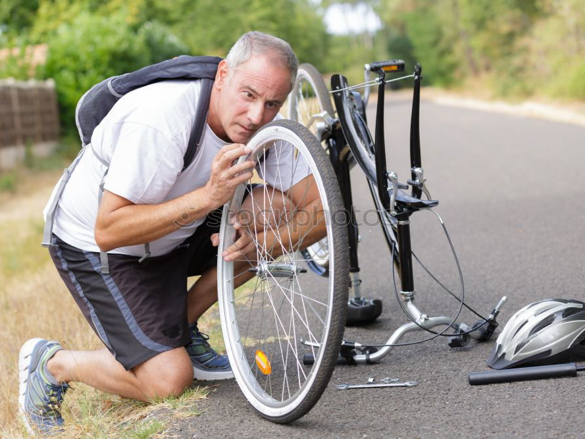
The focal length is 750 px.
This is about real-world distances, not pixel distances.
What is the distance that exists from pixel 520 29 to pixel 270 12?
649 inches

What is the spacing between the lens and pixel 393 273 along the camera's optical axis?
10.8 feet

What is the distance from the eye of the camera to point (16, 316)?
5.40 m

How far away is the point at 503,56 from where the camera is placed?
36.9m

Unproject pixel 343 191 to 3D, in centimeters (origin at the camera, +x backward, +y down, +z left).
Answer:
(-380, -14, -26)

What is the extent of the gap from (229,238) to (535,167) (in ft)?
23.7

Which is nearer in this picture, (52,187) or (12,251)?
(12,251)

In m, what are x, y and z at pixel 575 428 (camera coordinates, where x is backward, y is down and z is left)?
(-2.48, 0.69, -0.93)

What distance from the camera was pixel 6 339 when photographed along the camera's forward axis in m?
5.31

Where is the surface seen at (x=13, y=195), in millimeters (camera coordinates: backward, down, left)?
(-16756, -545, 6244)

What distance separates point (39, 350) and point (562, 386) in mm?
2294

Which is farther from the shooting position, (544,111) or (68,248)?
(544,111)

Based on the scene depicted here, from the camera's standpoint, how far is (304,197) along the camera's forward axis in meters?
3.37

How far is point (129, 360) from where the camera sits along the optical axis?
10.5ft

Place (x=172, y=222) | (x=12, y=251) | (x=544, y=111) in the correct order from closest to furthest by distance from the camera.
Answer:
(x=172, y=222), (x=12, y=251), (x=544, y=111)

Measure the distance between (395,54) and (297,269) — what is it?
74119mm

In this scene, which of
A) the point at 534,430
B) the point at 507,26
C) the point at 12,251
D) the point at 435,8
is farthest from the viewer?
the point at 435,8

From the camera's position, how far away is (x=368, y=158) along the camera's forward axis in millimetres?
3460

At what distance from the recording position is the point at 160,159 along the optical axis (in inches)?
116

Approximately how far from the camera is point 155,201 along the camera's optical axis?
9.94ft

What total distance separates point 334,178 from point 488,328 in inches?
51.4

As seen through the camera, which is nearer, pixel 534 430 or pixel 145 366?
pixel 534 430

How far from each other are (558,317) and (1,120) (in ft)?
62.3
